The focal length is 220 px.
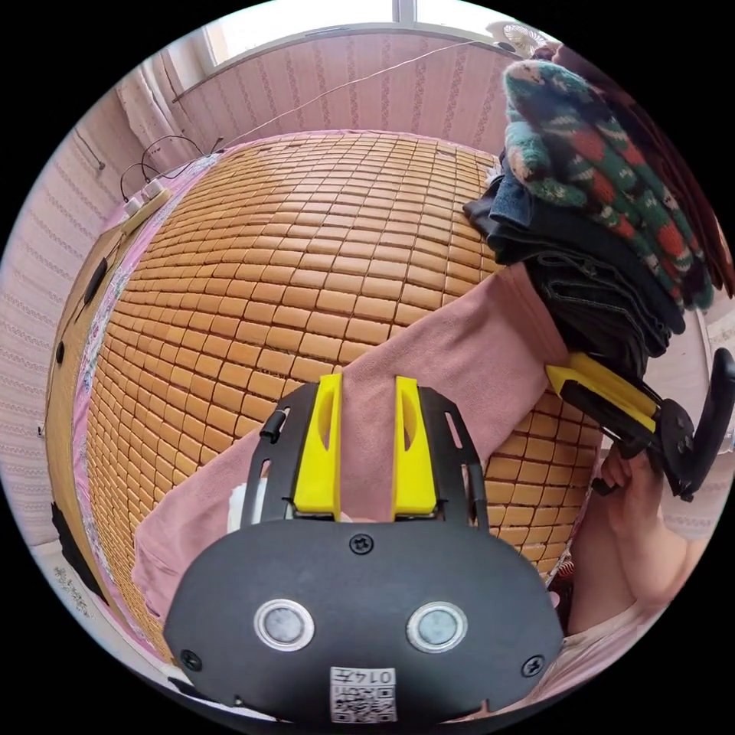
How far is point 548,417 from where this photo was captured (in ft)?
0.58

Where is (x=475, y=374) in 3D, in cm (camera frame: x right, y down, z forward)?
(9.4, -0.1, 18.1)

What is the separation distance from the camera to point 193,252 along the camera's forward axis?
0.23 meters

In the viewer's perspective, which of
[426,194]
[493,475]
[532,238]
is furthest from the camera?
[426,194]

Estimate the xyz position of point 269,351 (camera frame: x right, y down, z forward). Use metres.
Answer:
(-0.099, -0.023, 0.198)

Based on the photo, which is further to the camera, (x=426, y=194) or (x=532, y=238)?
(x=426, y=194)

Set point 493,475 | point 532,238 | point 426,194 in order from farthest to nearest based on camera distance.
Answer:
point 426,194 > point 493,475 > point 532,238

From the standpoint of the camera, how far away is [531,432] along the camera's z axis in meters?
0.17

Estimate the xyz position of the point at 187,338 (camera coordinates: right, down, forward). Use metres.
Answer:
(-0.225, -0.046, 0.206)

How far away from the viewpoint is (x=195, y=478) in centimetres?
17.2

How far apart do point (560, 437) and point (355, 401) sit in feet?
0.72

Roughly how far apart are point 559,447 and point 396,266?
10.32 inches

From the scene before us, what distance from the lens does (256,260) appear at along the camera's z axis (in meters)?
0.22

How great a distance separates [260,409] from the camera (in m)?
0.19

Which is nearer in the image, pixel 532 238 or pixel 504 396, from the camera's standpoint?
pixel 532 238

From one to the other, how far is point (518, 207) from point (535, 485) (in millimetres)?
259

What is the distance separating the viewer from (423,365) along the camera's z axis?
182mm

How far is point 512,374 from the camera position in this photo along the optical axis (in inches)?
7.06

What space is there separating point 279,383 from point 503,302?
0.23m

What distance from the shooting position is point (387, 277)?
0.21m

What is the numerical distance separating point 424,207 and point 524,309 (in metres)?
0.18

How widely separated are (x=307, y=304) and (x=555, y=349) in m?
0.25
